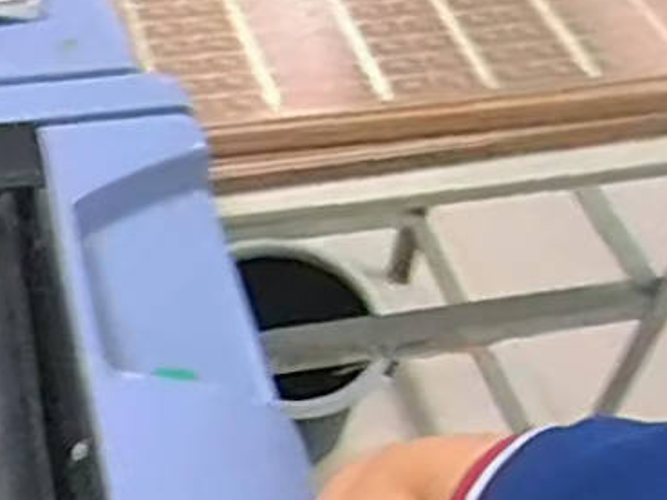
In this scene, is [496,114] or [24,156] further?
[496,114]

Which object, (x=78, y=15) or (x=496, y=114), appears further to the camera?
(x=496, y=114)

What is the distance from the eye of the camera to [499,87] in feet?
2.81

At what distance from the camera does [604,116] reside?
88.7 centimetres

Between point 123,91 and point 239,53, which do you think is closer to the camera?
point 123,91

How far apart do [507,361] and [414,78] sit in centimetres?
64.3

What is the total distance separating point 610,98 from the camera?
887mm

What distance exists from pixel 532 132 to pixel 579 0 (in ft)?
0.47

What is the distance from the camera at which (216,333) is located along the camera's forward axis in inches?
19.37

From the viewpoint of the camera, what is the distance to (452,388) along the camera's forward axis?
1.47m

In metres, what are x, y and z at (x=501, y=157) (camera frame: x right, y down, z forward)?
(0.127, -0.071, 0.881)

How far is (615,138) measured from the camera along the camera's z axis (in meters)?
0.90

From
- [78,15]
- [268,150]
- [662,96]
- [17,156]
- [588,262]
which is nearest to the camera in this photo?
[17,156]

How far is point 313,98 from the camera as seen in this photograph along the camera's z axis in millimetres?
843

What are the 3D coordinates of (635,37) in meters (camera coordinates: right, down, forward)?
(0.236, -0.169, 0.923)

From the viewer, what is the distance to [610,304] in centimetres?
104.7

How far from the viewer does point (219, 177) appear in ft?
2.71

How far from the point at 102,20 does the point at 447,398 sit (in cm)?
100.6

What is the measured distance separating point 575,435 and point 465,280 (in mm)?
1279

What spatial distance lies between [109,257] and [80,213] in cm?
2.3

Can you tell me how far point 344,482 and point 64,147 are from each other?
0.23 metres

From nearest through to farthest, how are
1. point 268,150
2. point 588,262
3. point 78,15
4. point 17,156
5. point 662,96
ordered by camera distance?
point 17,156 < point 78,15 < point 268,150 < point 662,96 < point 588,262

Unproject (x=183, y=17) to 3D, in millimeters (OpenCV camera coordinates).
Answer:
(-117, -182, 866)
